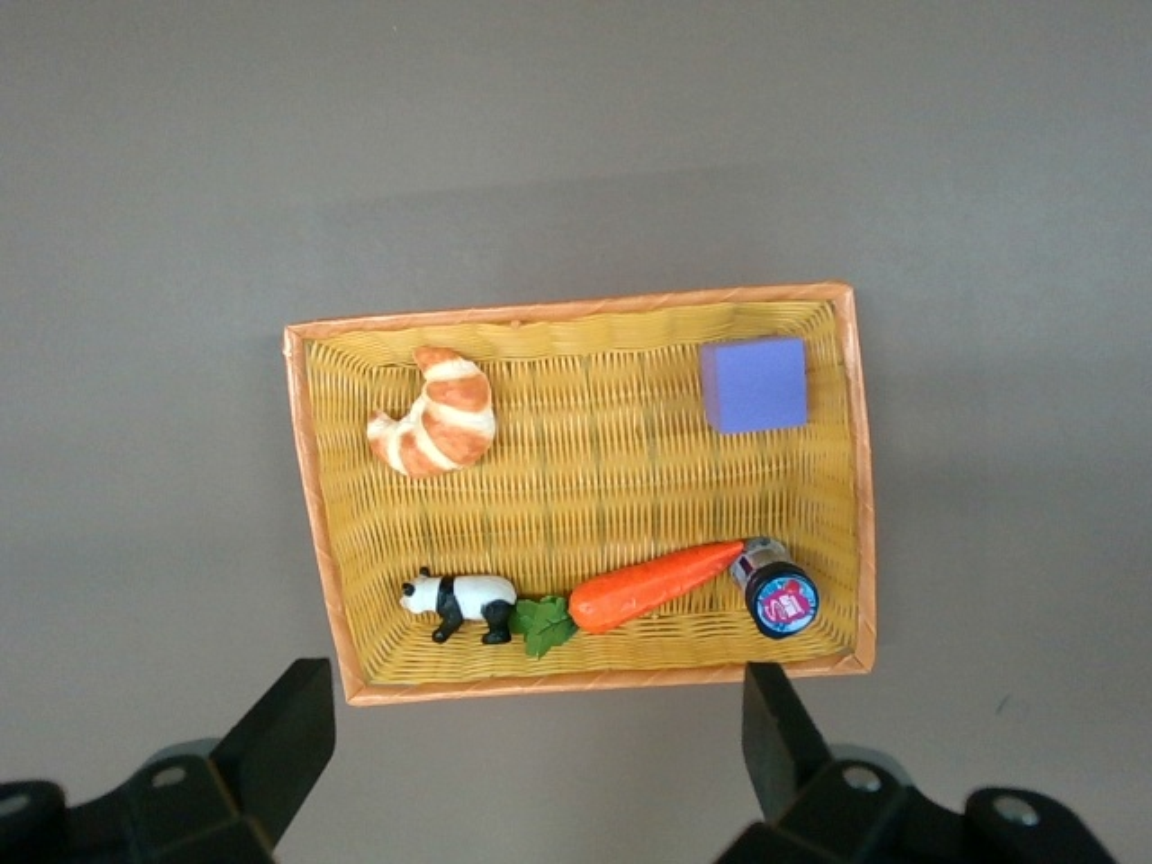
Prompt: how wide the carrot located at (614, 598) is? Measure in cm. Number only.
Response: 3.4

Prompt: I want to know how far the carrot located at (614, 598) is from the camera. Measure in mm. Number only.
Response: 533

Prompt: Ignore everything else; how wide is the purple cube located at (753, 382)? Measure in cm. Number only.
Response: 7.1

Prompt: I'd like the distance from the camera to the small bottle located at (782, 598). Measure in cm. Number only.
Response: 47.6

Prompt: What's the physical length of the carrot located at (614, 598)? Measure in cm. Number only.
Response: 14.0

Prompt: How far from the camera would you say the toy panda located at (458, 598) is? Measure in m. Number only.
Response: 0.537

